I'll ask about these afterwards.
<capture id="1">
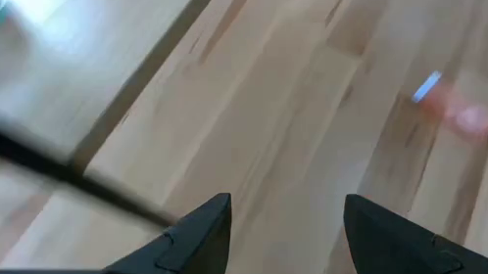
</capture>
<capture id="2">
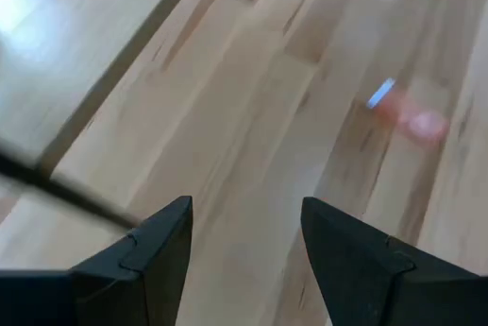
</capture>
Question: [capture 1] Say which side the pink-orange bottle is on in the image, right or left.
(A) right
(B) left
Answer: (A)

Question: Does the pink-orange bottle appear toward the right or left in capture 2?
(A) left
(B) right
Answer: (B)

